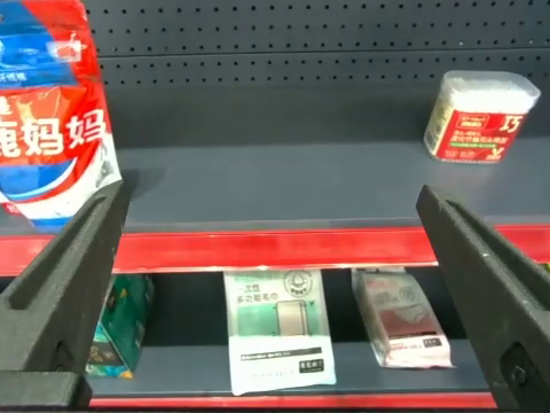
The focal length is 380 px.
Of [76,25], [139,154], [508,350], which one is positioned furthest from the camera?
[139,154]

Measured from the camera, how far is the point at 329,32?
538 mm

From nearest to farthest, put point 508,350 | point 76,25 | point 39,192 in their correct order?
point 508,350, point 76,25, point 39,192

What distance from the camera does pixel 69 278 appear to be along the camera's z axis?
0.268 ft

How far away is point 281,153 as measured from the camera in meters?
0.447

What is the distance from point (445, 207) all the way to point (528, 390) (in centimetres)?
5.2

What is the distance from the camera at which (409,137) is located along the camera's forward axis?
18.68 inches

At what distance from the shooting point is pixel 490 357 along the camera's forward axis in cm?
9.2

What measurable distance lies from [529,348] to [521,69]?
0.641 metres

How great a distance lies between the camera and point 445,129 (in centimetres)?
41.6

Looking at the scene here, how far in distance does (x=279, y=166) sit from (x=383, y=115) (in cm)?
18.2

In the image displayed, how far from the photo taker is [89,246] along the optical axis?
0.094m

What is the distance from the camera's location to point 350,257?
1.166 feet

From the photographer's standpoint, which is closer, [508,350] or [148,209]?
[508,350]

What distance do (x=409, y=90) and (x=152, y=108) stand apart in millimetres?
375

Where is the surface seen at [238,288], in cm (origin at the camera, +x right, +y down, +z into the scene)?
(-6.5, 14.5, 65.8)

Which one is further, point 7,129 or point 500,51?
point 500,51

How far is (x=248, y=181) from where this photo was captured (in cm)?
40.5

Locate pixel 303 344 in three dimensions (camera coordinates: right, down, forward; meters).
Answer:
(0.046, 0.235, 0.640)

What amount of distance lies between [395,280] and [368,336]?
0.121 metres

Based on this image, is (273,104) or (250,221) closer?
(250,221)

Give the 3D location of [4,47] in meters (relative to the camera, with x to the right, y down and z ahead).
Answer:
(-0.196, -0.115, 0.258)

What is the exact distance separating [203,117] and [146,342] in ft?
1.489
